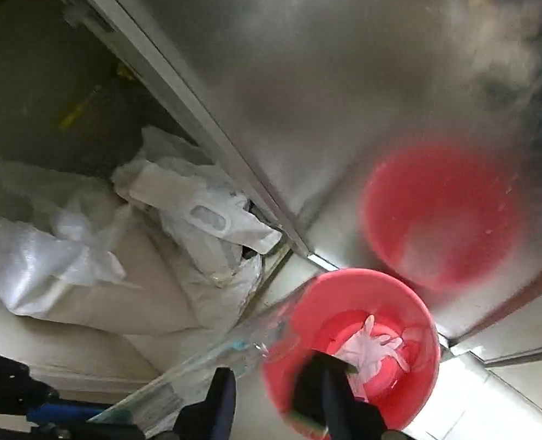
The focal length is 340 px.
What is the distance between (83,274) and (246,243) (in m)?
0.249

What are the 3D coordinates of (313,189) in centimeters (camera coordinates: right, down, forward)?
(3.8, -2.9, 30.8)

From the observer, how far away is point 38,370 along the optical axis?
31.5cm

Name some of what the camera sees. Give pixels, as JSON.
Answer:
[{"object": "bin", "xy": [414, 334]}]

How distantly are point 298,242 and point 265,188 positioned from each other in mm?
163

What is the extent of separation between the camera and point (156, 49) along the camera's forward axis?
21.7 cm

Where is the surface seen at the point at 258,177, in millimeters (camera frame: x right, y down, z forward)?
(-14, -48, 380)

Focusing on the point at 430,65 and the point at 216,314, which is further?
the point at 216,314

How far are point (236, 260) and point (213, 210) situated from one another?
0.110m

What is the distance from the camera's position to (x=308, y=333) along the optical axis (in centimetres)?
47.6

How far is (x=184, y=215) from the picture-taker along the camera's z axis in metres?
0.461

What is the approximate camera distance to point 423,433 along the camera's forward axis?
17.77 inches

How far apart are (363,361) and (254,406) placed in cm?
24.9

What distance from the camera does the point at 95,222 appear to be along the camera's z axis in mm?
376

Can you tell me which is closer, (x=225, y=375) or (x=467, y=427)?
(x=225, y=375)

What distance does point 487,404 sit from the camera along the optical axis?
0.430m

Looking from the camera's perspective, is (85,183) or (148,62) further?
(85,183)

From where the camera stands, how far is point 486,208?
0.491 feet
